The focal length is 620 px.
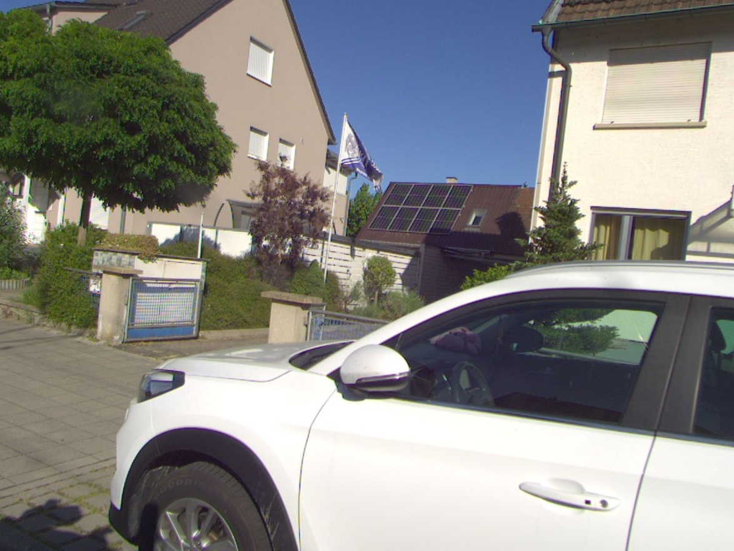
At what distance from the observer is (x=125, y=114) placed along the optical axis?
8604 millimetres

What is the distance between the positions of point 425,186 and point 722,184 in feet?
71.0

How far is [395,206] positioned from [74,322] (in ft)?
76.3

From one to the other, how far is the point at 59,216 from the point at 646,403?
1877 centimetres

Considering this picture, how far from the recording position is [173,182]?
9.94 meters

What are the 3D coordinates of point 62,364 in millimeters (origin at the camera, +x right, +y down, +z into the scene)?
(-3484, 983, 6917)

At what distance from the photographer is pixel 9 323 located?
905 cm

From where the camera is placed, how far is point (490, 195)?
2941cm

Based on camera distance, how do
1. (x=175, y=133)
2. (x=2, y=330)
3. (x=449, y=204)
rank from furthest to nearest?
1. (x=449, y=204)
2. (x=175, y=133)
3. (x=2, y=330)

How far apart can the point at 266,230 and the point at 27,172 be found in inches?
172

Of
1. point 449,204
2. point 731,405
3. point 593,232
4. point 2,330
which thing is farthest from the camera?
point 449,204

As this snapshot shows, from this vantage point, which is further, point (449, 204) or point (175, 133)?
point (449, 204)

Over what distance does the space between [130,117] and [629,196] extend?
322 inches

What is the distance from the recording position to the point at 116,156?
29.3 feet

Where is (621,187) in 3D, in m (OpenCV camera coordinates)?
(4.39, -1.45, 10.82)

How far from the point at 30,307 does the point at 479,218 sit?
24.6 m

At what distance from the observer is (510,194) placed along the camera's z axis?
95.1 ft

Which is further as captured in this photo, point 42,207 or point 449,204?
point 449,204

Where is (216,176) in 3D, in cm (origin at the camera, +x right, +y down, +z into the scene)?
(-261, -165, 1059)

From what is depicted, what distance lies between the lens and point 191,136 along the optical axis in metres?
9.46

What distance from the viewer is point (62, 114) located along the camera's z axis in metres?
8.60

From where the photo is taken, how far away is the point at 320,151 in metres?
24.2

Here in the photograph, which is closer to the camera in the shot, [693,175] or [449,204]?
[693,175]
